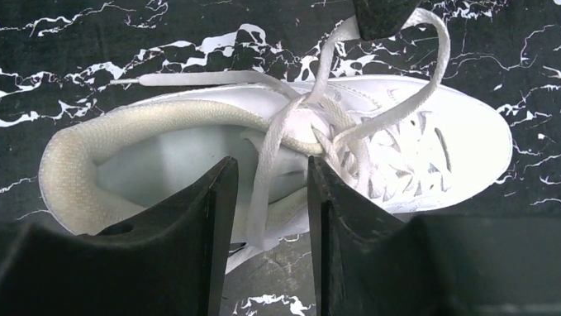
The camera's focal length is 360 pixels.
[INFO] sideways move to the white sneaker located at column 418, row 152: Right 3.1 inches
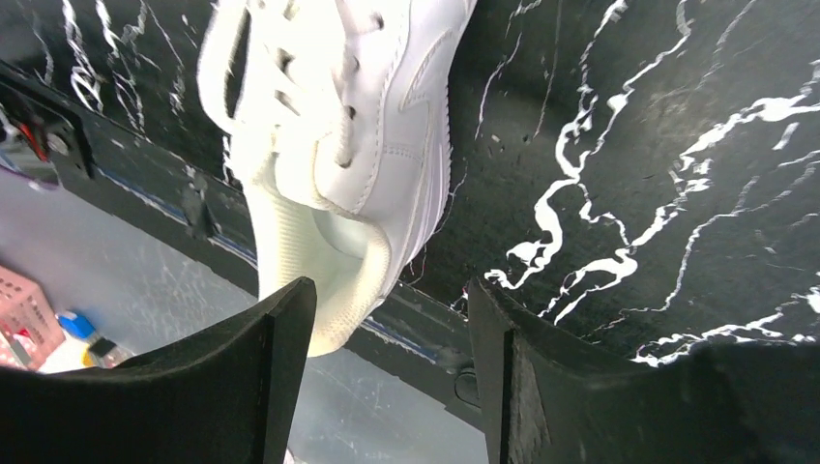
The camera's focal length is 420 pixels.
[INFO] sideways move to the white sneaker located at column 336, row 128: Left 0.6 inches
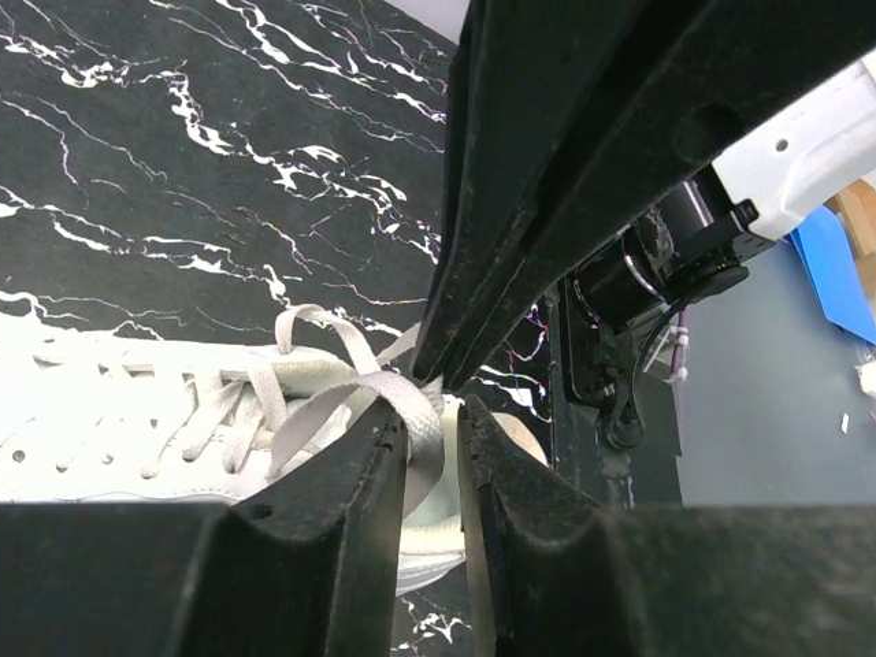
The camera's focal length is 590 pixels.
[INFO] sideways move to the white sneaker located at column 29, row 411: Left 5.0 inches
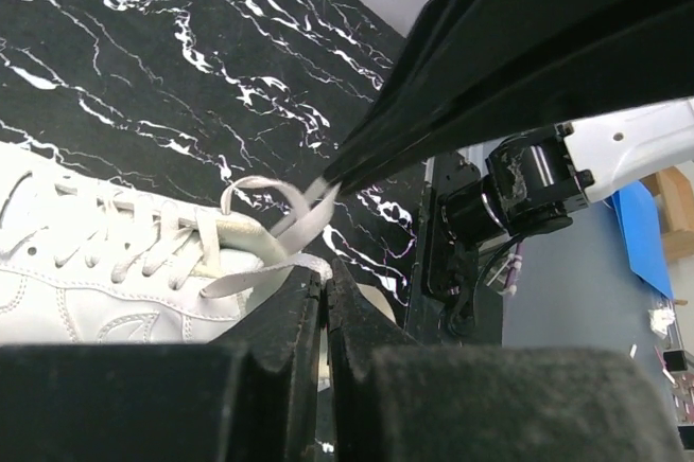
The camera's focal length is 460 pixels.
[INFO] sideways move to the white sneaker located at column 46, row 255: Left 4.9 inches
